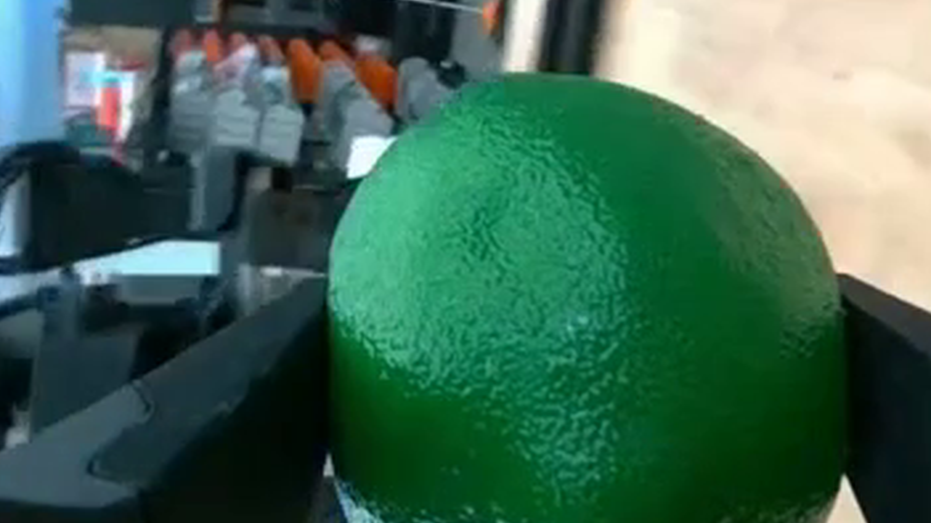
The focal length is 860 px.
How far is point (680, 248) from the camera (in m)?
0.08
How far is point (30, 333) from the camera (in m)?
0.34
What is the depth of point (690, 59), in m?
0.54
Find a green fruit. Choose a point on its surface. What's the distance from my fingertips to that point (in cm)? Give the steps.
Where the fingertips would meet: pixel (569, 307), depth ~ 10.9 cm
Green fruit: pixel (584, 311), depth ~ 7.9 cm
Ahead = object depth - fingertip depth = 7.9 - 10.9 = -3.0 cm
Right of the fingertips ~ -0.2 cm
Down from the fingertips ~ -0.5 cm
Straight-line distance = sqrt(ahead**2 + right**2 + down**2) = sqrt((-3.0)**2 + (-0.2)**2 + (-0.5)**2) = 3.0 cm
